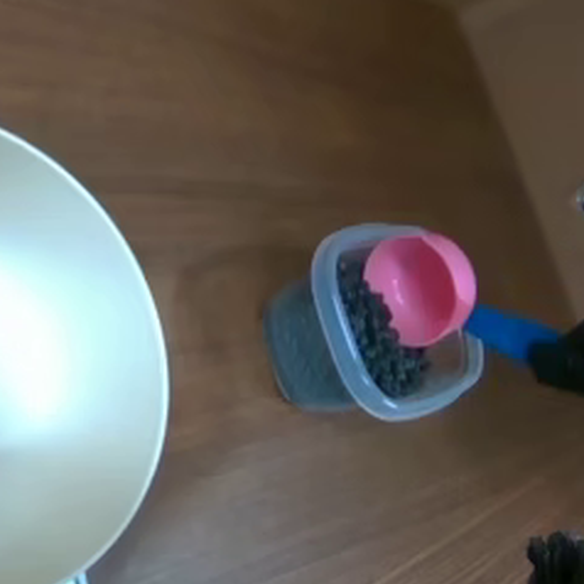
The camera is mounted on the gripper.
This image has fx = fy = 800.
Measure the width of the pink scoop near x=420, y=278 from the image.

5.6 cm.

